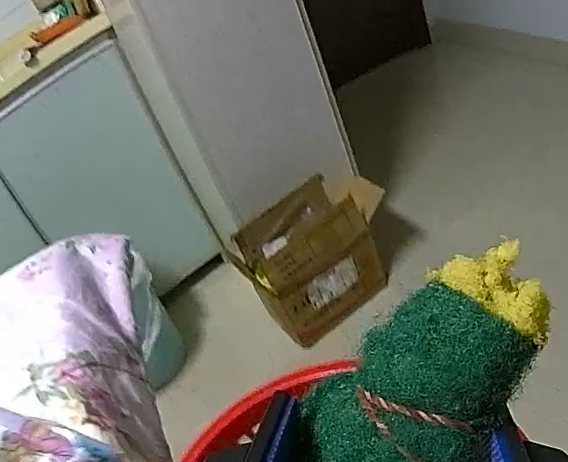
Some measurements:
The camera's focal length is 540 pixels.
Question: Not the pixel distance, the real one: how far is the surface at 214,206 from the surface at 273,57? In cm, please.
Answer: ~38.7 centimetres.

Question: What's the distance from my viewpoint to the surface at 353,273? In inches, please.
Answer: ~46.8 inches.

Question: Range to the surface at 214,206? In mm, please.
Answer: ~1279 millimetres.

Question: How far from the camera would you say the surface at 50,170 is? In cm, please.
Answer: ~118.7 centimetres.

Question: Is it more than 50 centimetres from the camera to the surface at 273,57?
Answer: Yes.

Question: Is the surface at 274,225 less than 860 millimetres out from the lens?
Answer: No.

